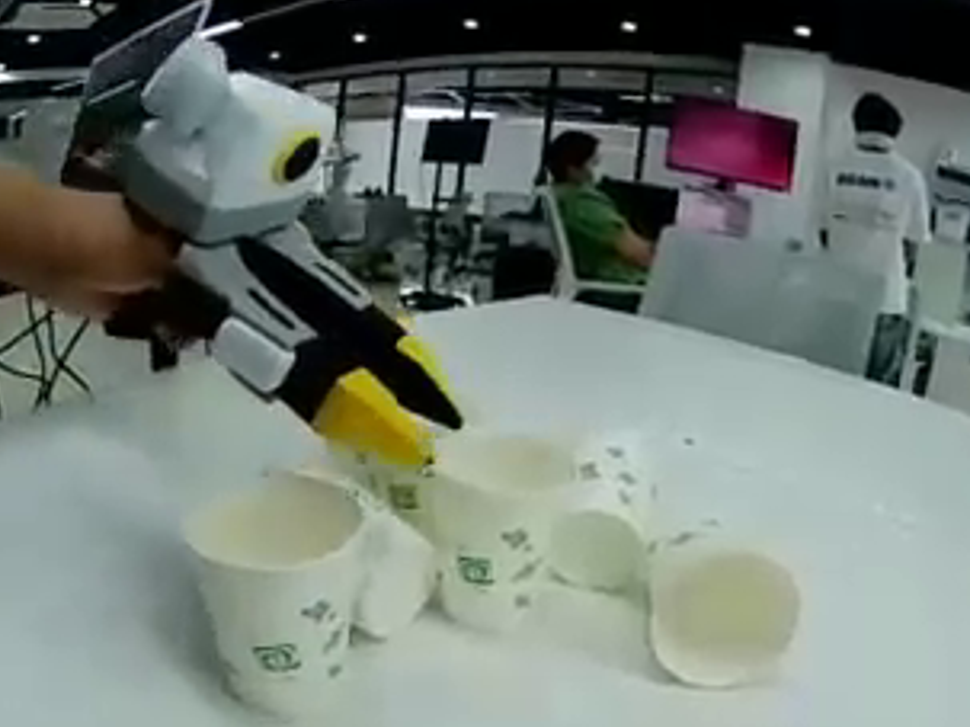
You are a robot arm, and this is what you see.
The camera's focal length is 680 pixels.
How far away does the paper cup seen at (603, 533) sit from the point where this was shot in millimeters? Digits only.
353
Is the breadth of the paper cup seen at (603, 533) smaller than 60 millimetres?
Yes
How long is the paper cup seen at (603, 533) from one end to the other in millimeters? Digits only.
88
